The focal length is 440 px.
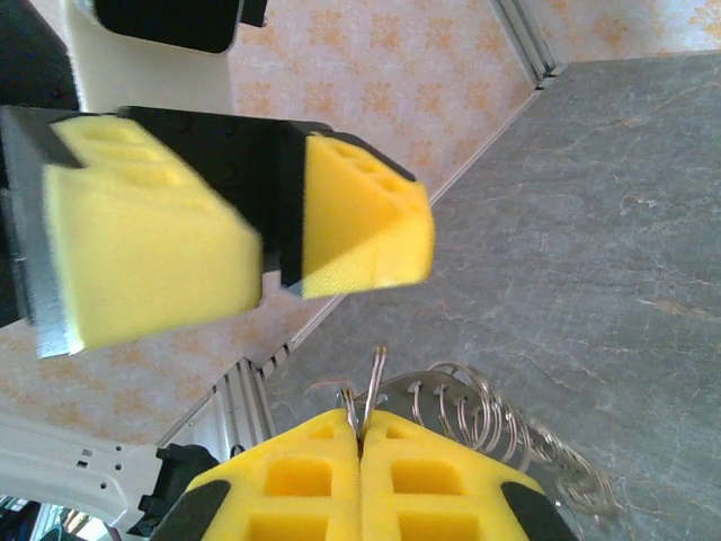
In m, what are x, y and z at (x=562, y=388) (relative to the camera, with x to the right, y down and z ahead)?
(0.171, 0.105, 0.380)

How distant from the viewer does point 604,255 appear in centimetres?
43.5

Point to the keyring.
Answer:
(375, 378)

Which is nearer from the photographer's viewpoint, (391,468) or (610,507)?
(391,468)

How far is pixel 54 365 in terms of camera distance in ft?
2.180

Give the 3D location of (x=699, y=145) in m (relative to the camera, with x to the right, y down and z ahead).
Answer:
(0.340, -0.123, 0.444)

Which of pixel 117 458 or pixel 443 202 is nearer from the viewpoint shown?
pixel 117 458

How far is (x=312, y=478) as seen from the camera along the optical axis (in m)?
0.072

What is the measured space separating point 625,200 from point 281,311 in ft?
1.786

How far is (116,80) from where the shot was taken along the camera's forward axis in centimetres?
13.1

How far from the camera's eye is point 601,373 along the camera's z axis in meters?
0.367

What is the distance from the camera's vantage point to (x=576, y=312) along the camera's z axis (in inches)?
16.37

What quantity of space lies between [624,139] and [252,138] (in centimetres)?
51.7

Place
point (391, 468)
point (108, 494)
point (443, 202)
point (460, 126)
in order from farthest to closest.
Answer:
point (460, 126) → point (443, 202) → point (108, 494) → point (391, 468)

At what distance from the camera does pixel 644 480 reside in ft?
0.991

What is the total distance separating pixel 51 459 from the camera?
368 mm

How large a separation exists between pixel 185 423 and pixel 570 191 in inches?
27.56

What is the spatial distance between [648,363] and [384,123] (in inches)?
20.36
